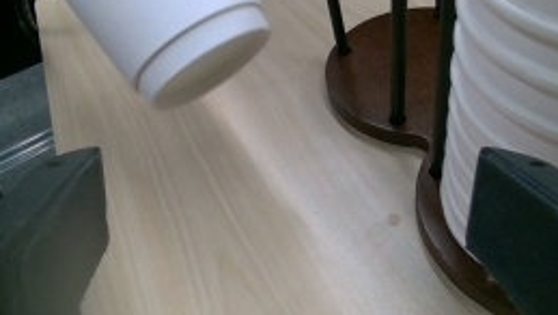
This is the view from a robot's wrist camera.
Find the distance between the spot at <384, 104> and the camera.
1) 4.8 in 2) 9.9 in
2
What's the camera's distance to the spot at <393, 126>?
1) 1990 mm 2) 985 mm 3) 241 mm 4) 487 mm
3
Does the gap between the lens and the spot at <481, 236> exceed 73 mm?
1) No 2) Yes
2
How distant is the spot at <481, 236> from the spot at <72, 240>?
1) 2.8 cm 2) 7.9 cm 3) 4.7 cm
2
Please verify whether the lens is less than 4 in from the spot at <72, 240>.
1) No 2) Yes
2
